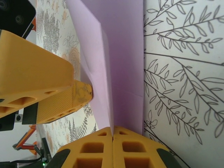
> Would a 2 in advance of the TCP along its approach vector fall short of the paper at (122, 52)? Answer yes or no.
No
